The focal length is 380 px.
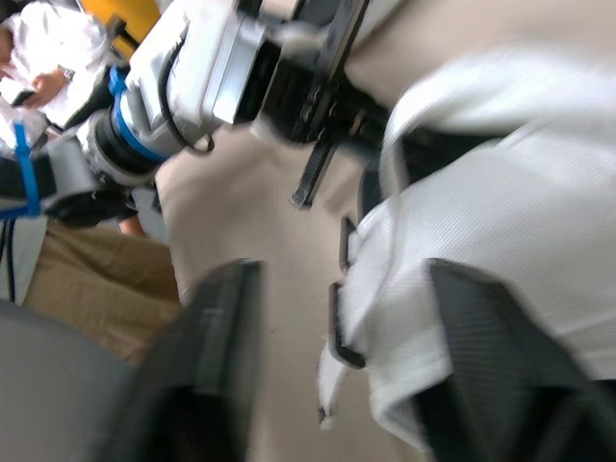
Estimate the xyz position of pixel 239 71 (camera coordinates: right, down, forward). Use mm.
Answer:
(-28, -65, 154)

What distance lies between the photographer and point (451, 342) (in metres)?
0.085

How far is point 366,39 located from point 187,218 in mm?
214

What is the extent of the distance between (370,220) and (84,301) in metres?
0.702

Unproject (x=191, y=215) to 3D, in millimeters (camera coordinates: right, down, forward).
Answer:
(-107, -14, 346)

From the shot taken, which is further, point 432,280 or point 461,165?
point 461,165

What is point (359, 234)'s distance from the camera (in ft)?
0.475

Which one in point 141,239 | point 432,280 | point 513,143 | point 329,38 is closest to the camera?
point 432,280

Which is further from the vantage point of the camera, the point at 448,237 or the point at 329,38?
the point at 329,38

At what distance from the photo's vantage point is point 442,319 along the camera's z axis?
90mm

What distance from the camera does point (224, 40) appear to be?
0.152 metres

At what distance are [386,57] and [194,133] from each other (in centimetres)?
14.6

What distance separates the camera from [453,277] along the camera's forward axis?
9.0cm

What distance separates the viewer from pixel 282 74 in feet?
0.602

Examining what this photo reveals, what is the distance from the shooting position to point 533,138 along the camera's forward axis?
5.16 inches

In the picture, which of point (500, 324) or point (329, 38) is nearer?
point (500, 324)

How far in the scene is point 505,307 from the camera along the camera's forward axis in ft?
0.243

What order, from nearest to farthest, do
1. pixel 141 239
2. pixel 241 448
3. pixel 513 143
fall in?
pixel 241 448 < pixel 513 143 < pixel 141 239

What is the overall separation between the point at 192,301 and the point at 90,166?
0.279 metres

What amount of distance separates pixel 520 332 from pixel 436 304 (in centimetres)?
2.6

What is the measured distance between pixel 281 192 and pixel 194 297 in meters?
0.206

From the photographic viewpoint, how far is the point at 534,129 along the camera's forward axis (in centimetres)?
13.4

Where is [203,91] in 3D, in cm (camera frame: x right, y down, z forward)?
(-4.3, -5.8, 15.7)
